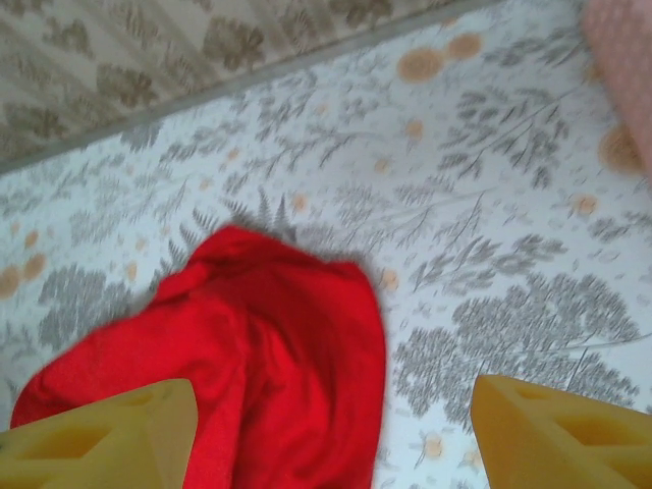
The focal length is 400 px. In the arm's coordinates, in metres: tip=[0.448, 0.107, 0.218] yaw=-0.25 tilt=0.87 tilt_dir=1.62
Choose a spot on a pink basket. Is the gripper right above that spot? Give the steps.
Pink basket: pixel (616, 25)
Going straight down, the gripper lands at: (431, 399)
Offset right in the picture: about 0.151 m
Offset up in the picture: about 0.225 m
Picture right, in the arm's axes = (cos(yaw), sin(yaw)) = (cos(-0.25), sin(-0.25)) = (0.969, -0.247)
Picture up, in the arm's axes = (-sin(yaw), cos(yaw)) = (0.247, 0.969)
Move = offset right * picture right + offset up * picture up = 0.151 * (0.969, -0.247) + 0.225 * (0.247, 0.969) = (0.202, 0.181) m
Target = tip + move = (0.448, 0.107) + (0.202, 0.181) = (0.650, 0.288) m
Length of the move = sqrt(0.202^2 + 0.181^2) = 0.271 m
Lined up (within 0.02 m)? 0.271 >= 0.02, so no
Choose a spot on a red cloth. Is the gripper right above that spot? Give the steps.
Red cloth: pixel (272, 330)
Going straight down, the gripper lands at: (431, 399)
Offset right in the picture: about -0.092 m
Offset up in the picture: about 0.045 m
Picture right, in the arm's axes = (cos(yaw), sin(yaw)) = (cos(-0.25), sin(-0.25)) = (0.969, -0.247)
Picture up, in the arm's axes = (-sin(yaw), cos(yaw)) = (0.247, 0.969)
Move = offset right * picture right + offset up * picture up = -0.092 * (0.969, -0.247) + 0.045 * (0.247, 0.969) = (-0.078, 0.066) m
Target = tip + move = (0.448, 0.107) + (-0.078, 0.066) = (0.370, 0.173) m
Length of the move = sqrt((-0.078)^2 + 0.066^2) = 0.102 m
Lined up (within 0.02 m)? 0.102 >= 0.02, so no
